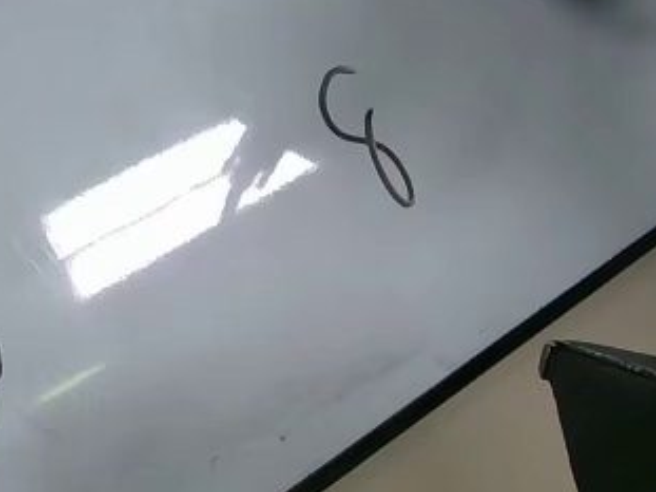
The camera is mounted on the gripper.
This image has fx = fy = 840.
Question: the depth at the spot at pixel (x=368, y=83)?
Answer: ~176 millimeters

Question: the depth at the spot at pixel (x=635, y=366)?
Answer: ~91 millimeters

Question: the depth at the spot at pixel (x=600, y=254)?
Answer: ~206 millimeters

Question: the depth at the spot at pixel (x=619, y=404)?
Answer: ~91 millimeters

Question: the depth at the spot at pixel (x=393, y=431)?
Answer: ~159 millimeters

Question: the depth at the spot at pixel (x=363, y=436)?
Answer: ~156 millimeters

